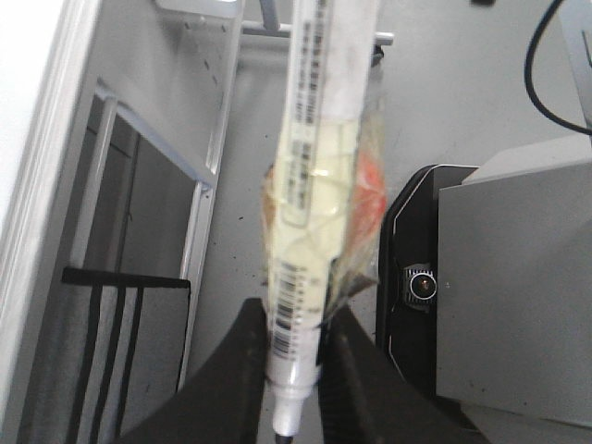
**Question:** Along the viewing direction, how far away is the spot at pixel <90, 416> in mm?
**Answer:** 364 mm

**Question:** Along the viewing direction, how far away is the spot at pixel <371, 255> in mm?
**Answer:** 105 mm

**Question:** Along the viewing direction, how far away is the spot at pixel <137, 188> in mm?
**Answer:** 1068 mm

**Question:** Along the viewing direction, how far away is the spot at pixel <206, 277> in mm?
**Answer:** 1023 mm

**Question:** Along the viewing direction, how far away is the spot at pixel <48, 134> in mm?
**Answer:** 237 mm

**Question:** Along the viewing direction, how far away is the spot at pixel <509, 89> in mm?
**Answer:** 1093 mm

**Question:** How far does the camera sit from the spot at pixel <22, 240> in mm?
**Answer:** 226 mm

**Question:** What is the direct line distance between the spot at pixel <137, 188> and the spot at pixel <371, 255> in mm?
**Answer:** 1039 mm

